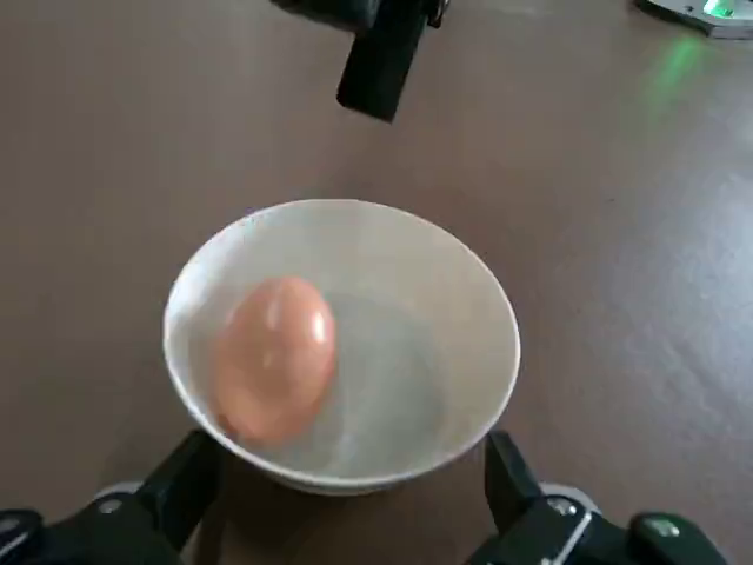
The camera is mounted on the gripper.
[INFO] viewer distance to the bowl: 184 mm
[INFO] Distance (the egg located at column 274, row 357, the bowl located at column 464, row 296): 79 mm
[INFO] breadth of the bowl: 115 mm
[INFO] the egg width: 42 mm
